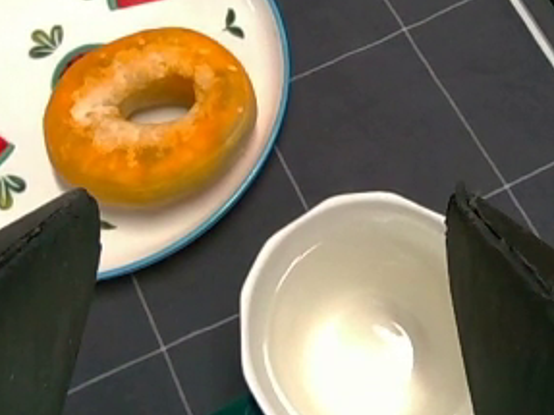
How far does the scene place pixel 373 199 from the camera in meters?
0.246

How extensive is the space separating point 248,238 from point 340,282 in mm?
81

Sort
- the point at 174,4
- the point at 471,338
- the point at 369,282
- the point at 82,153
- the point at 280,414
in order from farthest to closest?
the point at 174,4 > the point at 82,153 > the point at 369,282 > the point at 280,414 > the point at 471,338

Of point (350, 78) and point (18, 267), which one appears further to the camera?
point (350, 78)

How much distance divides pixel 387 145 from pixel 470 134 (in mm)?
41

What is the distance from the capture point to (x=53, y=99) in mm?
353

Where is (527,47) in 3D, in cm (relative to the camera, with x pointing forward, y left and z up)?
(37.5, -12.8, 8.1)

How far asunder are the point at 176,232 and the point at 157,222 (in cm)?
1.1

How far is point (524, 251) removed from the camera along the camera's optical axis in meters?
0.111

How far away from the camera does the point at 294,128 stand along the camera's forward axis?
1.229 ft

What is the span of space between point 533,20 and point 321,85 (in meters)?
0.116

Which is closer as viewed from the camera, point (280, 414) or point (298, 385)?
point (280, 414)

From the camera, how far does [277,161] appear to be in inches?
14.60

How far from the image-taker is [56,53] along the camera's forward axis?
39.6 cm

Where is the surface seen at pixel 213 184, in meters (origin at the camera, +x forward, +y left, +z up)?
(0.355, 0.029, 0.011)

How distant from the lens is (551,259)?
4.22 inches

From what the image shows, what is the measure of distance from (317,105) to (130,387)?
0.159 meters

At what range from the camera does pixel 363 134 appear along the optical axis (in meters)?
0.370

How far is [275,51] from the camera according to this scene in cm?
37.5

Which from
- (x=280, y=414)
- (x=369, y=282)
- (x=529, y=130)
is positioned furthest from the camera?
(x=529, y=130)

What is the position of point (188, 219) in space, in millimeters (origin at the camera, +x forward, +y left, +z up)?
(357, 41, -5)

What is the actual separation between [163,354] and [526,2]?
0.252 metres

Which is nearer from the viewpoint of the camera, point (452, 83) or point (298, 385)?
point (298, 385)
